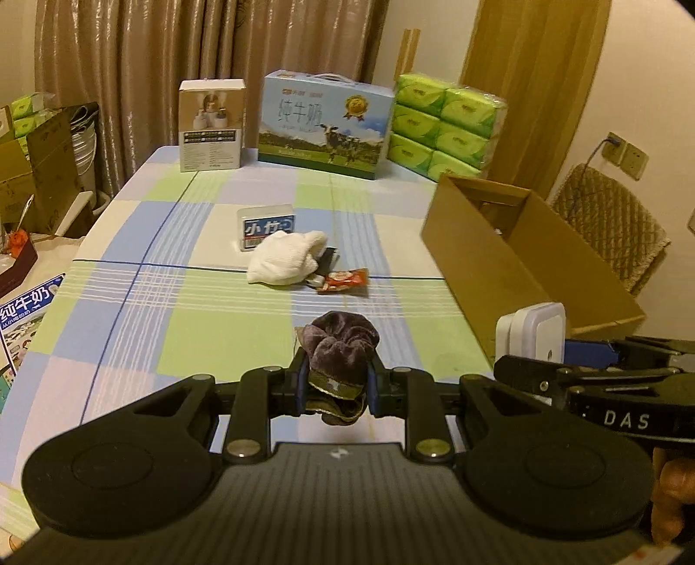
camera proximity the red snack packet seen at (345, 280) vs the dark purple velvet scrunchie seen at (342, 347)	The dark purple velvet scrunchie
camera proximity the surface at (355, 162) vs the night light seen at (531, 333)	The night light seen at (531, 333)
camera proximity the surface at (278, 128) vs the white sock seen at (286, 259)	The white sock seen at (286, 259)
camera proximity the small beige product box seen at (212, 125) vs the surface at (593, 395)	The surface at (593, 395)
